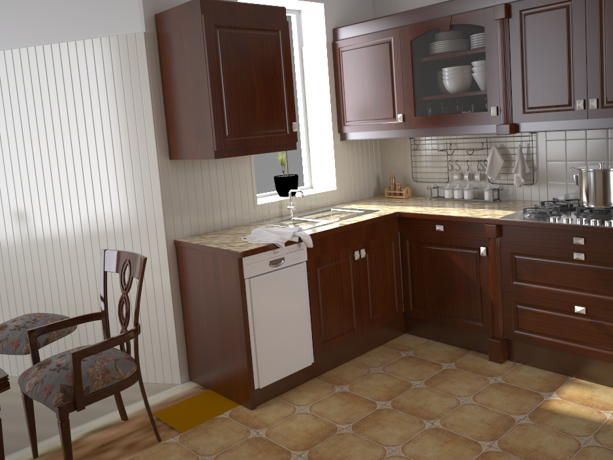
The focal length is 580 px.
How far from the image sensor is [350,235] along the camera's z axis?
11.0ft

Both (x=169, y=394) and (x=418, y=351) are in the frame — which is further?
(x=418, y=351)

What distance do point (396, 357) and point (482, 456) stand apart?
3.46ft

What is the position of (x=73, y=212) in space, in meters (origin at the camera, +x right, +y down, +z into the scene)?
(-1.33, -0.10, 3.29)

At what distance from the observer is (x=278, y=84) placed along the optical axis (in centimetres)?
304

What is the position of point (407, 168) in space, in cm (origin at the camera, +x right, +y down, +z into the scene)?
(74, -45, 422)

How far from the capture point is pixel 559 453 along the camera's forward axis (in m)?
2.40

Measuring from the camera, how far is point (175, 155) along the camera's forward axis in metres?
3.09

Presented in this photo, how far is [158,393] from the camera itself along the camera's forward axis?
3228 mm

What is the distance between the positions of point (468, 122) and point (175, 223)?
1757mm

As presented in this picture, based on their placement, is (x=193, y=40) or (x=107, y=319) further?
(x=193, y=40)

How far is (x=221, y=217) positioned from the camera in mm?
3419

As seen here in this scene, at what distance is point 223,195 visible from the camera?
3.42 meters

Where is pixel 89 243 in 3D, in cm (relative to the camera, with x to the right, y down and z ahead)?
(-124, 8, 330)

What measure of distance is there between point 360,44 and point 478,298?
5.84 ft

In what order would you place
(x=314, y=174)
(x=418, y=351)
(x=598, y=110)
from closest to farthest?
(x=598, y=110) < (x=418, y=351) < (x=314, y=174)

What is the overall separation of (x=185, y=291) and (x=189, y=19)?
1.45 meters

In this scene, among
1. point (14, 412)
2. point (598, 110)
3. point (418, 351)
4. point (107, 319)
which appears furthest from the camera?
point (418, 351)

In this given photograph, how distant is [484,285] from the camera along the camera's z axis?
328 centimetres

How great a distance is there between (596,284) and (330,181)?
187 cm

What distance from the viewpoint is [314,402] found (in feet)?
9.76

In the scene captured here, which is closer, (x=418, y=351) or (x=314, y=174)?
(x=418, y=351)

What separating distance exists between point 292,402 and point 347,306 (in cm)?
65
